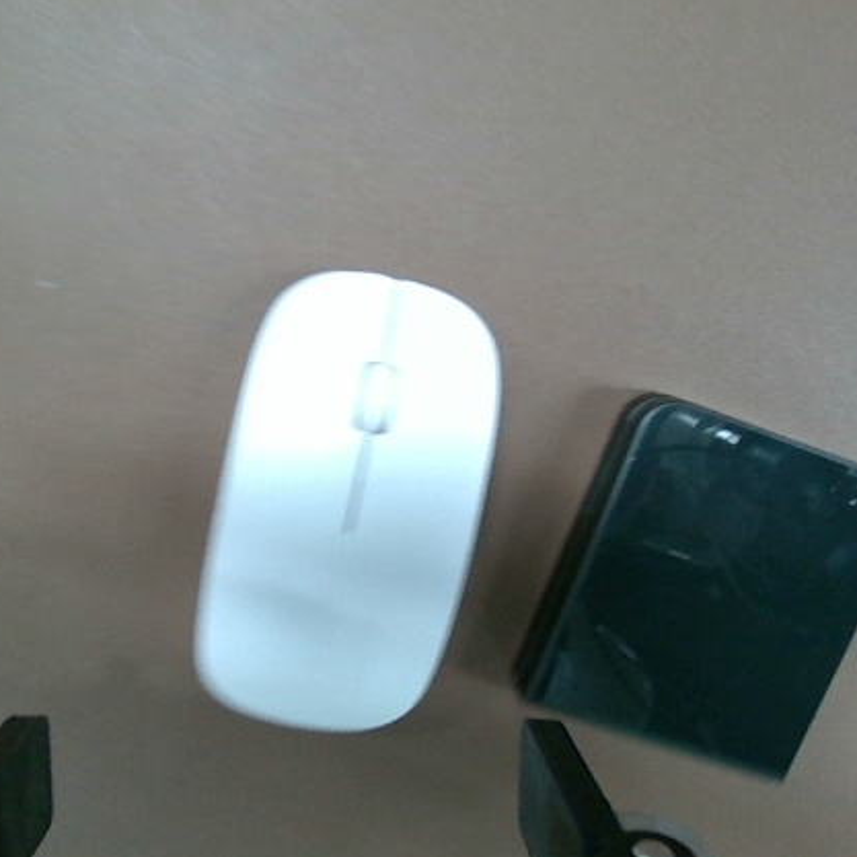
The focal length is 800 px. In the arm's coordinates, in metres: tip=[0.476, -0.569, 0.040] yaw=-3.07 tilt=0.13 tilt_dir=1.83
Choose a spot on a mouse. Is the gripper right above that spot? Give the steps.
Mouse: pixel (354, 529)
Where the gripper would land: (291, 673)
Gap right in the picture ≈ 0.016 m
Gap up in the picture ≈ 0.036 m
Picture right, in the arm's axes = (cos(yaw), sin(yaw)) = (cos(-3.07), sin(-3.07)) = (-0.997, -0.072)
Picture up, in the arm's axes = (-sin(yaw), cos(yaw)) = (0.072, -0.997)
Move = gap right × picture right + gap up × picture up = 0.016 × (-0.997, -0.072) + 0.036 × (0.072, -0.997) = (-0.013, -0.037) m
Goal = tip + move = (0.476, -0.569) + (-0.013, -0.037) = (0.463, -0.606) m
Distance to move = √((-0.013)² + (-0.037)²) = 0.039 m
Lined up (within 0.02 m)? 0.039 ≥ 0.02, so no
